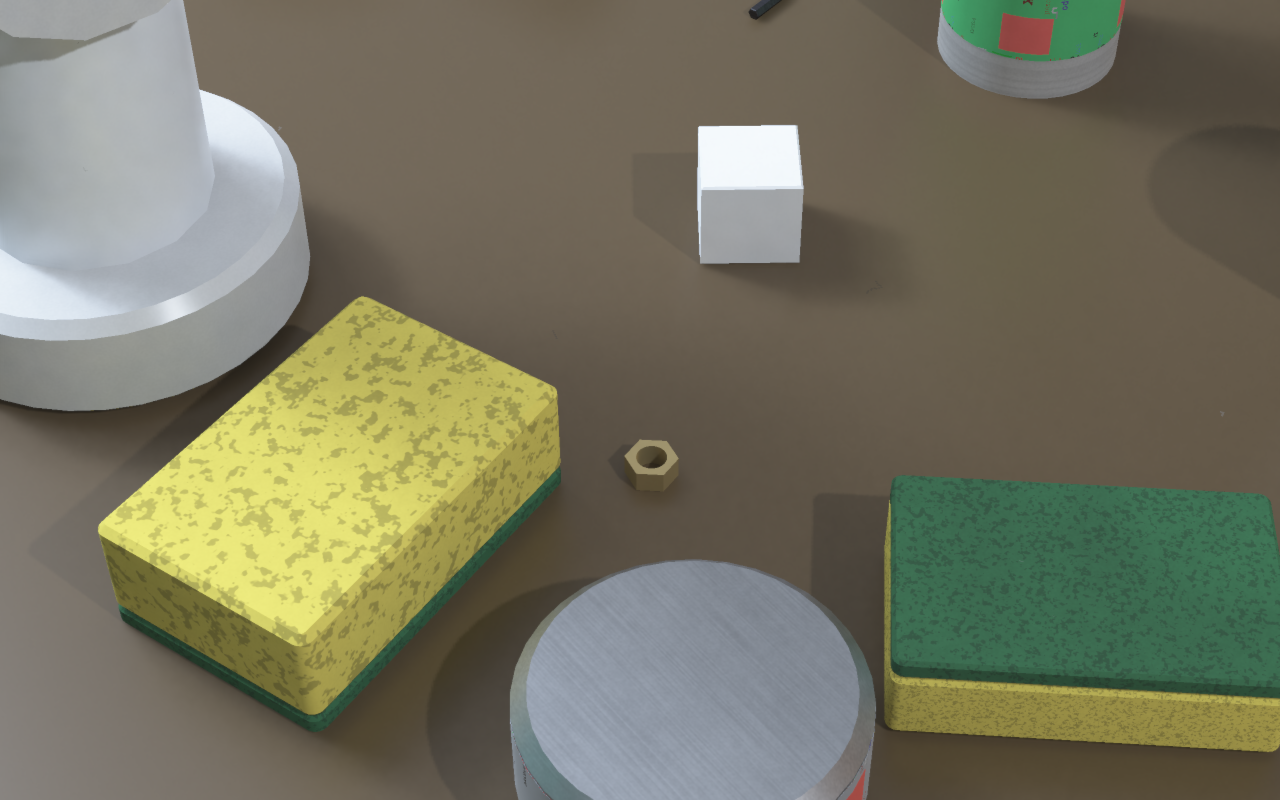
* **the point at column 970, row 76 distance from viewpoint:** 733mm
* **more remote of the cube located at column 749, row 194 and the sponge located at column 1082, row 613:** the cube
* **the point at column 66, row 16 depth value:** 543mm
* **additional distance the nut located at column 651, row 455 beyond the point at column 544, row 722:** 104mm
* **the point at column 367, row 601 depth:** 540mm
